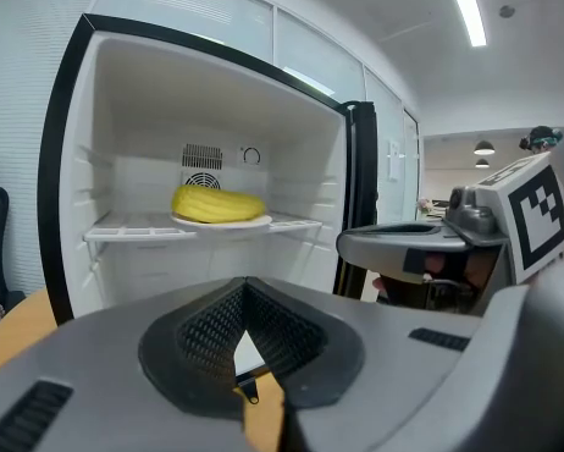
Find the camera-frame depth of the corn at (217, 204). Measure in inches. 8.6 in
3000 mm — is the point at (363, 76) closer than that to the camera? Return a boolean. True
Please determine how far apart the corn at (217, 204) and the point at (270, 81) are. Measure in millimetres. 164 mm
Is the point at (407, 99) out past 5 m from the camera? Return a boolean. False
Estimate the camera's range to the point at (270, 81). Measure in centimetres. 17.1 cm
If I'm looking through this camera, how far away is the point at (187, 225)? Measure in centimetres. 19.4 cm
